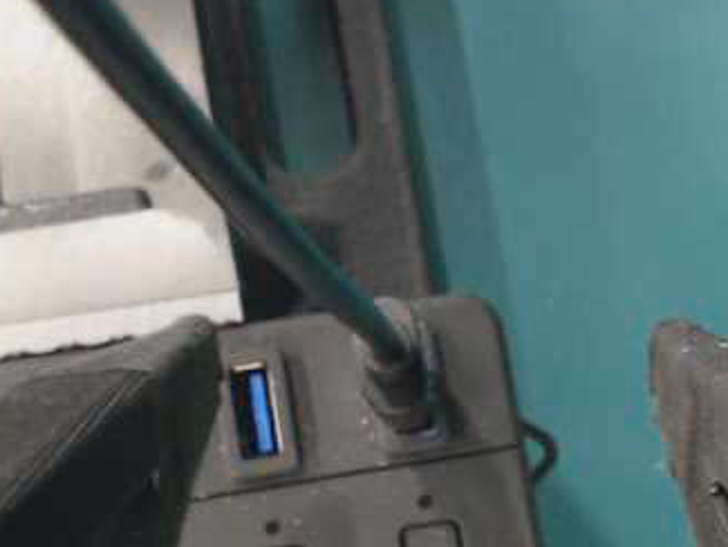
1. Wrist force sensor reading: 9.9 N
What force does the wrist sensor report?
The wrist sensor reports a force of 9.9 N.
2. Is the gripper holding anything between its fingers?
No, the gripper's fingers are open and nothing is held between them.
3. Estimate how far from the lens the spot at column 308, row 3 is.
Measured from the camera, the spot at column 308, row 3 is 26.6 centimetres away.
4. Guess how far the small black USB @ column 404, row 368 is from the lens.
The camera sees the small black USB @ column 404, row 368 at a depth of 16.5 centimetres.
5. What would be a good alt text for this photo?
Dark gripper fingers near a dark device with a blue-lined port and a plugged-in cable, against a teal surface.
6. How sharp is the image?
Somewhat blurry and low resolution
